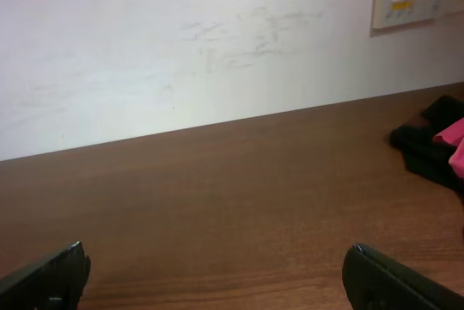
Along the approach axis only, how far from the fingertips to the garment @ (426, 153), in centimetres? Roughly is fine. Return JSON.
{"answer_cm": 27}
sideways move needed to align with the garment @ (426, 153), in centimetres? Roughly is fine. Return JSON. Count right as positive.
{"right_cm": 28}
